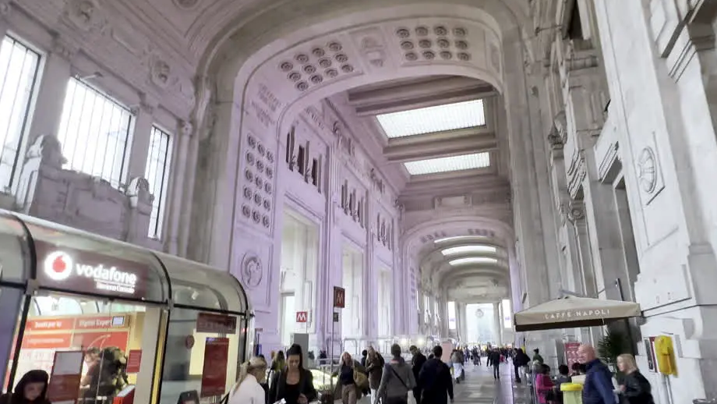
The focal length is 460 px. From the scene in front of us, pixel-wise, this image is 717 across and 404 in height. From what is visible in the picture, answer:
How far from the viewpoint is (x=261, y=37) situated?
16683mm

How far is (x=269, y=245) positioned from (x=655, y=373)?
45.9 ft

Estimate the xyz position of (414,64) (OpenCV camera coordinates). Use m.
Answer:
(2.33, -5.61, 19.22)

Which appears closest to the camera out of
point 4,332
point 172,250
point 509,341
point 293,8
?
point 4,332

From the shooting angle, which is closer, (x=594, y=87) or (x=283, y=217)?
(x=594, y=87)

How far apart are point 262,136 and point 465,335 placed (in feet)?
214

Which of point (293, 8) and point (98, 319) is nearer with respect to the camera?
point (98, 319)

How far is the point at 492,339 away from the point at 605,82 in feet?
243

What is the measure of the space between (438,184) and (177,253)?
2468 centimetres

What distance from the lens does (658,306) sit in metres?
5.69

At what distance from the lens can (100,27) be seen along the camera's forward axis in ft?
40.2

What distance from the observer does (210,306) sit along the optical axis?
257 inches

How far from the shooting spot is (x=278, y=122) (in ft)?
64.7

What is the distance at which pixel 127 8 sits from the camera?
13144 millimetres

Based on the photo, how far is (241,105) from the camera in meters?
17.0

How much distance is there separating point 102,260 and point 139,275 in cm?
48

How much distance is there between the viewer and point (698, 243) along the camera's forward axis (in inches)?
194

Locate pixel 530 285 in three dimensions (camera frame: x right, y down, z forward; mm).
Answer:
(5229, 2552, 13588)

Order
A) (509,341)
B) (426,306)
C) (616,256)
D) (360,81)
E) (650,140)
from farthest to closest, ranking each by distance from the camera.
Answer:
(509,341), (426,306), (360,81), (616,256), (650,140)

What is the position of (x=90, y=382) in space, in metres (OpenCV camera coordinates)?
(-3.67, 2.49, 6.45)

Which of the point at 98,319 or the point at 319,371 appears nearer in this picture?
the point at 98,319

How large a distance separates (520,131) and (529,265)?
4302mm

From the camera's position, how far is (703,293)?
186 inches
